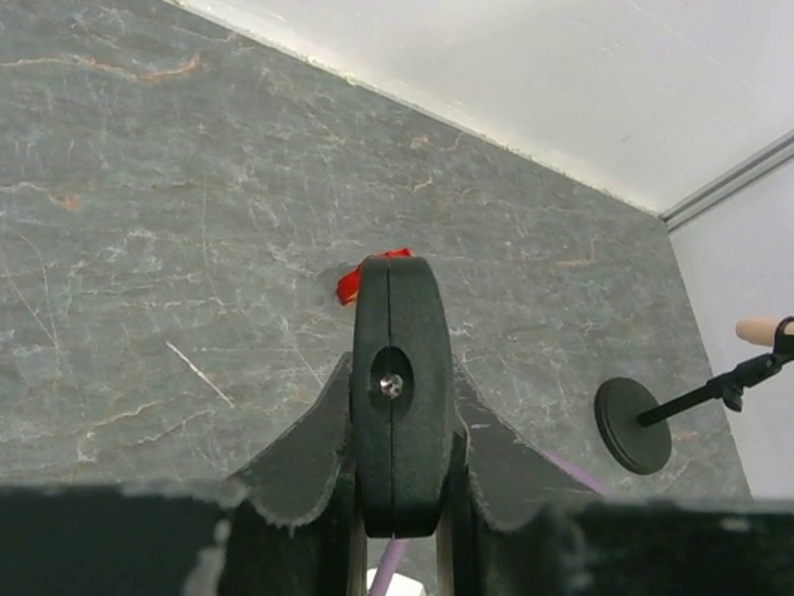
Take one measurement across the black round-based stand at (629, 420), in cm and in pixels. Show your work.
Actual size ≈ 11.2 cm
Edges: (610, 379), (653, 471)
Size in pixels = √((653 - 610)² + (471 - 379)²) = 102 px
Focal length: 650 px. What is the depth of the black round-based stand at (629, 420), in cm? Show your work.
Depth = focal length · actual size / size in pixels = 650 · 11.2 / 102 = 71.4 cm
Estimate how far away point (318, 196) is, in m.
0.643
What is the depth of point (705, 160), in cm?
98.2
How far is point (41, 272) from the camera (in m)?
0.457
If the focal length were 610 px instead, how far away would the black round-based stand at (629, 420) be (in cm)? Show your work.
Depth = focal length · actual size / size in pixels = 610 · 11.2 / 102 = 67.0 cm
